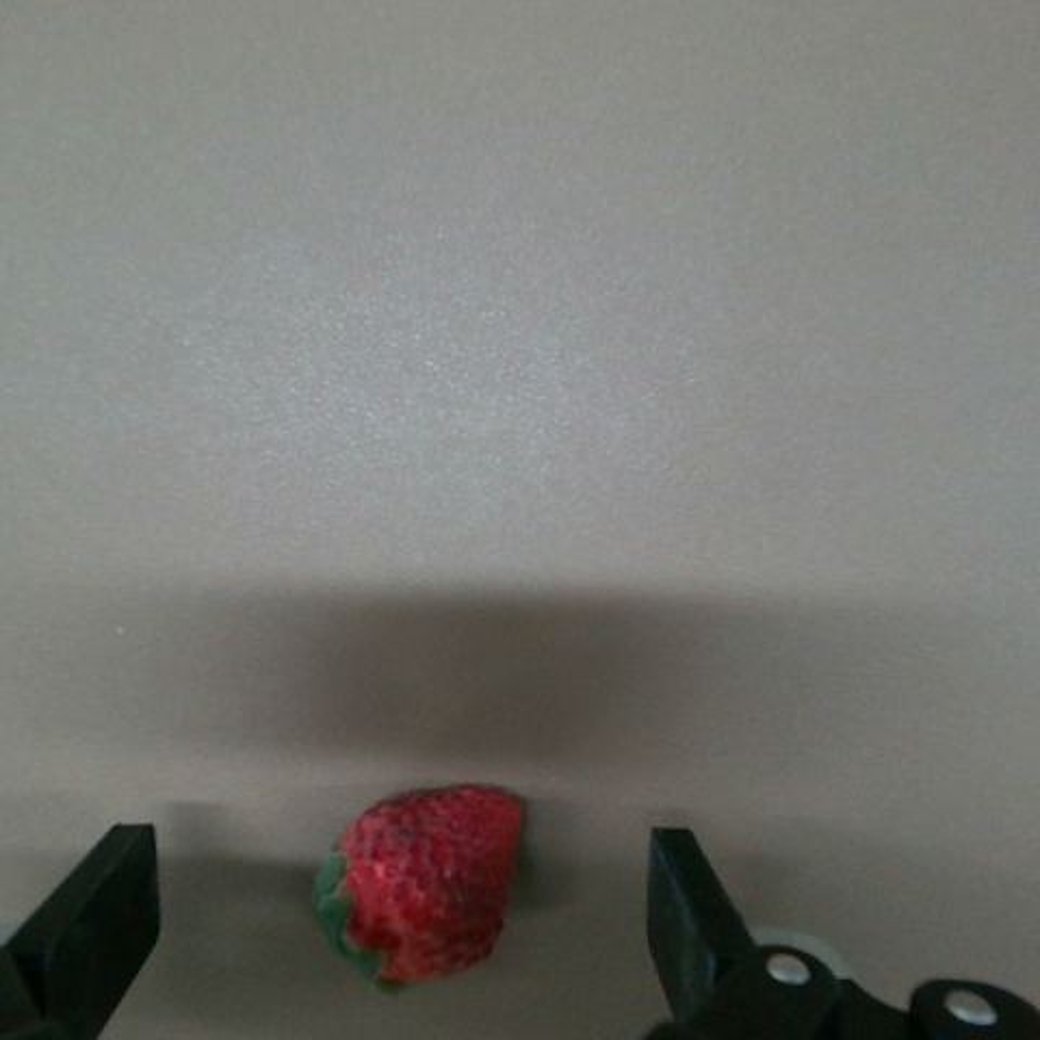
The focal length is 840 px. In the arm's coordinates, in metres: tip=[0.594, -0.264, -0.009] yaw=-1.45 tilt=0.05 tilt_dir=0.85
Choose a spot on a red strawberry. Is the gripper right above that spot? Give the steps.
Red strawberry: pixel (414, 887)
Spot straight below the gripper: (404, 846)
Gap right in the picture ~ 0.004 m
Gap up in the picture ~ 0.005 m (as if seen from straight overhead; perspective puts the point's pixel below the landing spot)
Picture right, in the arm's axes = (cos(yaw), sin(yaw)) = (cos(-1.45), sin(-1.45)) = (0.121, -0.993)
Picture up, in the arm's axes = (-sin(yaw), cos(yaw)) = (0.993, 0.121)
Move = gap right * picture right + gap up * picture up = 0.004 * (0.121, -0.993) + 0.005 * (0.993, 0.121) = (0.005, -0.003) m
Target = tip + move = (0.594, -0.264) + (0.005, -0.003) = (0.599, -0.267) m
Distance to move = sqrt(0.005**2 + (-0.003)**2) = 0.006 m
Lined up (within 0.02 m)? 0.006 < 0.02, so yes
